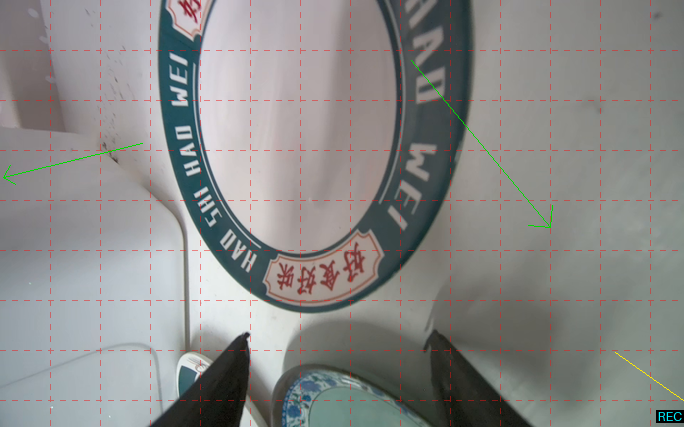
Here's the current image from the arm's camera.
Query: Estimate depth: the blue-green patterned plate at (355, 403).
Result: Approximately 5.0 in.
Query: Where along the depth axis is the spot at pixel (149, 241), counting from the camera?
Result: Looks like 7.3 in.
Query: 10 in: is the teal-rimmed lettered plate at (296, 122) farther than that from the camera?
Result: no
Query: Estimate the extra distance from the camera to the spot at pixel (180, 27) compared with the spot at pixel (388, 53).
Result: Approximately 2.0 in.
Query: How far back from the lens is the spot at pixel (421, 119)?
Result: I'd say 2.9 in.
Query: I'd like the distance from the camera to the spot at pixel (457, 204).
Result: Maybe 3.4 in.
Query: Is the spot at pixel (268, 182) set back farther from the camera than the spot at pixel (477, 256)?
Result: yes
